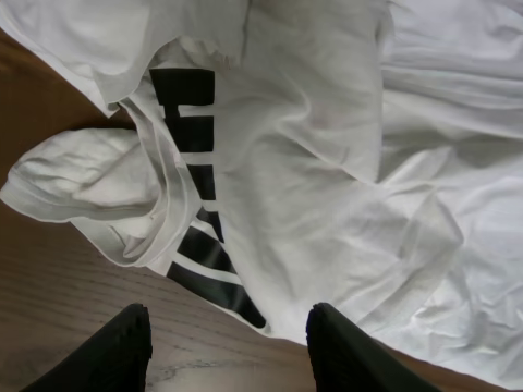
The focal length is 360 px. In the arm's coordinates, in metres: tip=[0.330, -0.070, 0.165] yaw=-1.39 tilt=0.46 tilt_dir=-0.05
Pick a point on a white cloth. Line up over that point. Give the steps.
White cloth: pixel (393, 203)
Spot straight below the gripper: (204, 241)
Offset right in the image ≈ 0.140 m
Offset up in the image ≈ 0.028 m
Image right, in the arm's axes = (cos(yaw), sin(yaw)) = (cos(-1.39), sin(-1.39)) = (0.180, -0.984)
Image up, in the arm's axes = (-sin(yaw), cos(yaw)) = (0.984, 0.180)
Move = offset right * image right + offset up * image up = 0.140 * (0.180, -0.984) + 0.028 * (0.984, 0.180) = (0.053, -0.133) m
Goal = tip + move = (0.330, -0.070) + (0.053, -0.133) = (0.383, -0.203) m
Length of the move = sqrt(0.053^2 + (-0.133)^2) = 0.143 m
Lined up already (within 0.02 m)? 0.143 >= 0.02, so no
